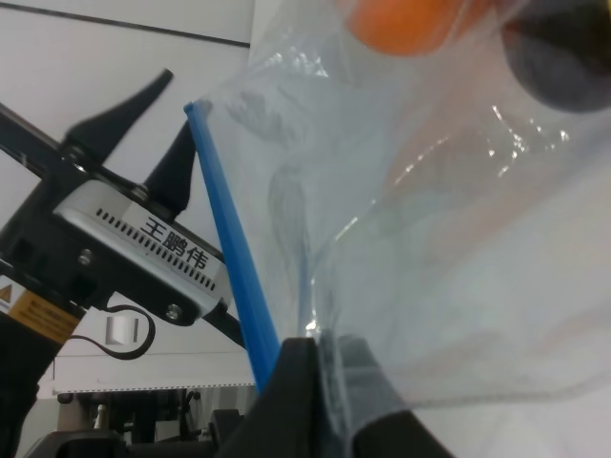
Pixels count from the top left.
Depth of point (212, 437) from the viewer? Reply in plain English.
Seen from the camera, point (212, 437) lies at a depth of 23.6 in.

please estimate depth for point (395, 53)
Reply in plain English.
The distance from the camera to point (395, 53) is 13.8 in.

What's the depth of point (74, 24) in this frame? Reply in plain English.
From the lens, point (74, 24) is about 26.0 in away.

Give me the range from the camera to point (196, 56). Reply in plain English.
The z-distance from the camera to point (196, 56) is 28.3 in.

Distance between point (18, 81) and point (74, 24) please
Reply in plain English.
The estimated distance from point (74, 24) to point (18, 81) is 3.7 in.

Looking at this photo, what's the depth of point (18, 81)? Reply in plain English.
Point (18, 81) appears at a camera distance of 26.4 in.

If I'm looking through this camera, how far away is point (115, 61)? Reply in plain English.
Measured from the camera, point (115, 61) is 27.3 in away.

